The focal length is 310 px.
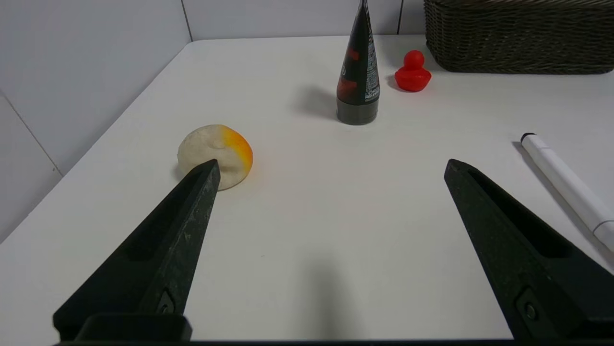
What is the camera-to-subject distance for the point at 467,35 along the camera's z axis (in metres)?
0.40

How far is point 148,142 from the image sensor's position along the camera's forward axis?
0.35 m

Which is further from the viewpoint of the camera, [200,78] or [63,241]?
[200,78]

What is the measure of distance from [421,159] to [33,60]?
14.88 inches

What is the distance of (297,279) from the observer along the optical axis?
217 millimetres

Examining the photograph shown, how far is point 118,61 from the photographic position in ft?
1.32

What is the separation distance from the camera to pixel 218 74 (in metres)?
0.48

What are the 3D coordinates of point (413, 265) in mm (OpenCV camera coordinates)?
(79, 68, 222)

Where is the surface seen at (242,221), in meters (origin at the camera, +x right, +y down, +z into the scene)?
(-0.051, 0.042, 0.257)

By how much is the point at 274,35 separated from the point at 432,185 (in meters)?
0.47

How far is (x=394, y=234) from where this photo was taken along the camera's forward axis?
9.54 inches

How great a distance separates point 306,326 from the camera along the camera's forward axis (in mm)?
193

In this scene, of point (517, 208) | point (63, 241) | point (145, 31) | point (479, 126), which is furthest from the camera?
point (145, 31)

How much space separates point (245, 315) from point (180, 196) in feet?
0.44

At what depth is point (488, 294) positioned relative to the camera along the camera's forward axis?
0.20 m

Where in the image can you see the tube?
(359, 71)

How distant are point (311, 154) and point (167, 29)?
39.3 centimetres

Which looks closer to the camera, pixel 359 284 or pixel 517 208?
pixel 517 208
